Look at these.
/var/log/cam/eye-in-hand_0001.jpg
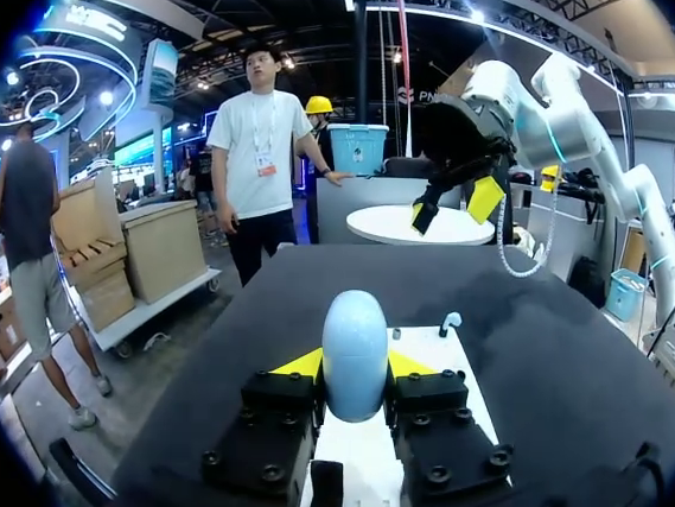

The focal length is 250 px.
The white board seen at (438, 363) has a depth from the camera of 236 millimeters.
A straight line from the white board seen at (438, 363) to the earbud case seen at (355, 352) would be 207 millimeters long.
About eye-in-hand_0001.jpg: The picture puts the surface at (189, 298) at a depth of 1761 millimeters.
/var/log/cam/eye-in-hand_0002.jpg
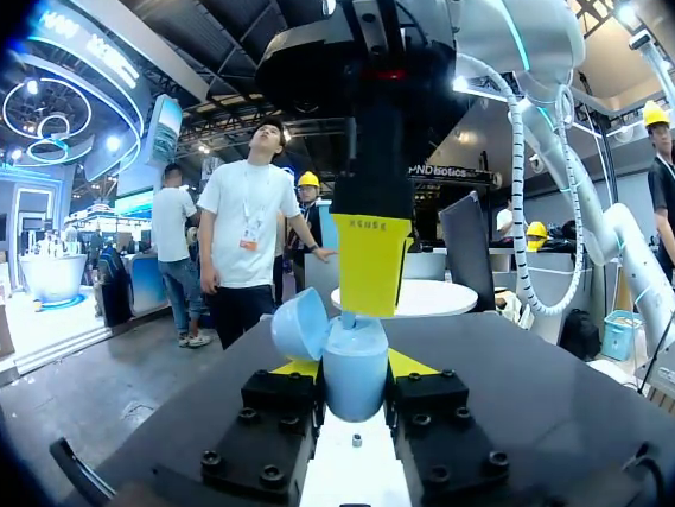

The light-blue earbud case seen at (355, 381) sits 86 millimeters from the camera.
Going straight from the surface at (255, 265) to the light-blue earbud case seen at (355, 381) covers 1073 millimeters.
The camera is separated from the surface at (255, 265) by 1091 millimeters.
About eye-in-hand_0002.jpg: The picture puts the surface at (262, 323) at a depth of 602 millimeters.
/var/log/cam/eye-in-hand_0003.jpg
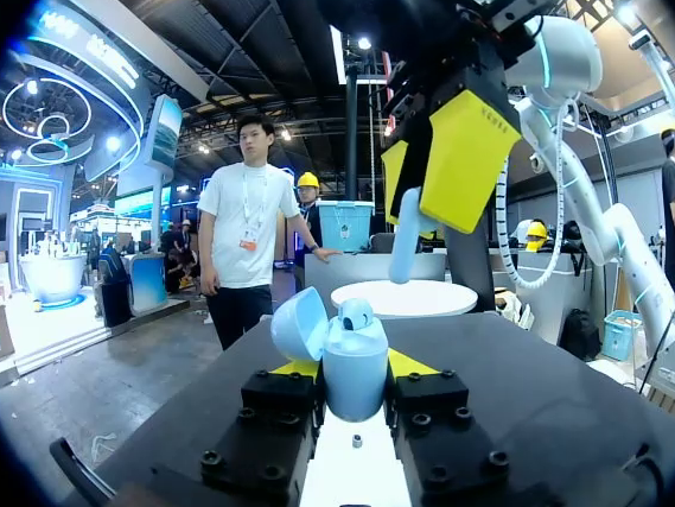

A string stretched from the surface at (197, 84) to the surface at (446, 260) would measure 4215 millimeters.
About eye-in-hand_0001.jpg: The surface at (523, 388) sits 178 millimeters from the camera.
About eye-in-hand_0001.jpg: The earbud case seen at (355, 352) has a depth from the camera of 79 millimeters.
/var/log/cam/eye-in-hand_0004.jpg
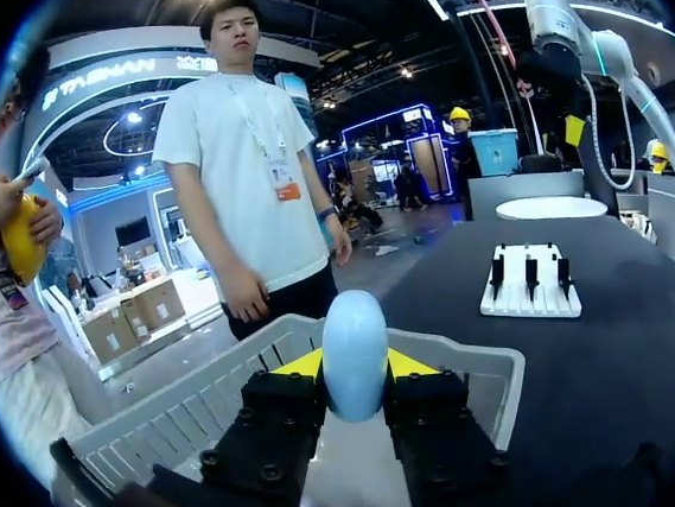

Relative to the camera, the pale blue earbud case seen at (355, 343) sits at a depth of 84 millimeters.
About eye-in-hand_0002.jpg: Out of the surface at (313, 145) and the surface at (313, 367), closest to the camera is the surface at (313, 367).
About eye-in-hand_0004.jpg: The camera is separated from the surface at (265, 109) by 550 millimeters.
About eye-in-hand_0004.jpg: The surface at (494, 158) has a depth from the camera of 1397 millimeters.
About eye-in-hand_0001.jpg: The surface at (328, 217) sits 1462 millimeters from the camera.
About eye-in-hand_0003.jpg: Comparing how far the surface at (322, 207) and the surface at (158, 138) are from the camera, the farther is the surface at (158, 138).
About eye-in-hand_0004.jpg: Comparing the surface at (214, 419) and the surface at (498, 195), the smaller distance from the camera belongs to the surface at (214, 419).
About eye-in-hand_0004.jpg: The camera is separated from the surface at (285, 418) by 66 millimeters.
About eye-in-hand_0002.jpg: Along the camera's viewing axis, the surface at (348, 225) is 79 millimeters out.
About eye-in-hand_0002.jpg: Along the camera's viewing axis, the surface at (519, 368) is 302 millimeters out.
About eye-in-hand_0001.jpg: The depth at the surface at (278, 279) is 471 millimeters.
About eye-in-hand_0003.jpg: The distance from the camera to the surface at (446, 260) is 1467 millimeters.
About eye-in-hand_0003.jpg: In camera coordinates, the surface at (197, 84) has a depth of 2818 millimeters.
